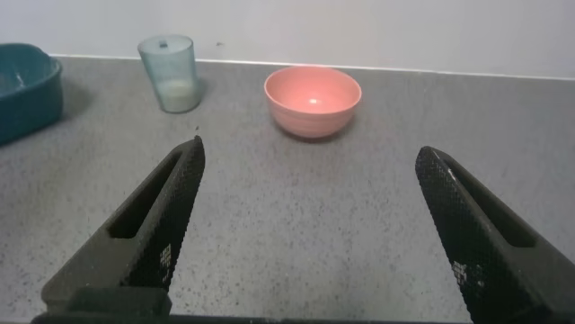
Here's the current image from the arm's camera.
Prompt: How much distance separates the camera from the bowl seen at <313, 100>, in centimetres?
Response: 51.4 cm

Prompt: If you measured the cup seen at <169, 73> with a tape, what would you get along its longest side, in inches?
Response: 5.2 in

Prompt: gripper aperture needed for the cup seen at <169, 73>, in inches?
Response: 2.9 in

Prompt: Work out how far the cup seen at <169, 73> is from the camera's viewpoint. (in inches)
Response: 17.8 in

